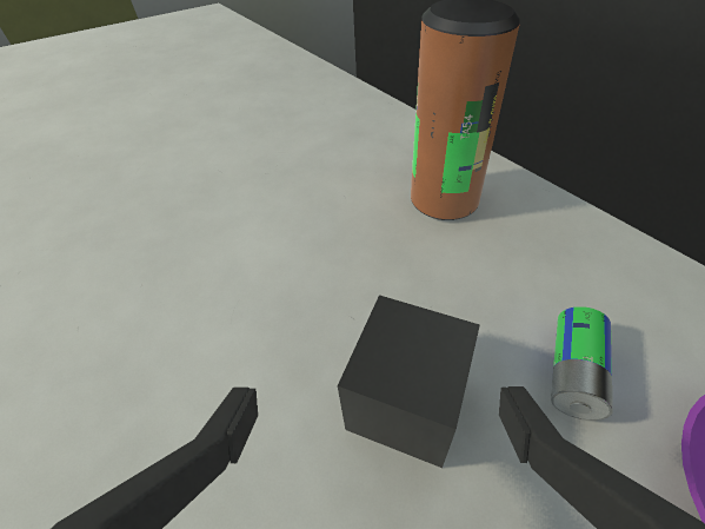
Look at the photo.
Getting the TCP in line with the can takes 4.6 centimetres to the right and 10.2 centimetres up.
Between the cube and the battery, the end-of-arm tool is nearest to the cube.
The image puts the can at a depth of 22.7 centimetres.
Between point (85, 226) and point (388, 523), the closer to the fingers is point (388, 523).
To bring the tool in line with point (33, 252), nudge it left.
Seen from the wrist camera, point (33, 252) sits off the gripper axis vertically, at 0.6 centimetres up.
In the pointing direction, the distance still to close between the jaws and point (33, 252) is 16.0 centimetres.
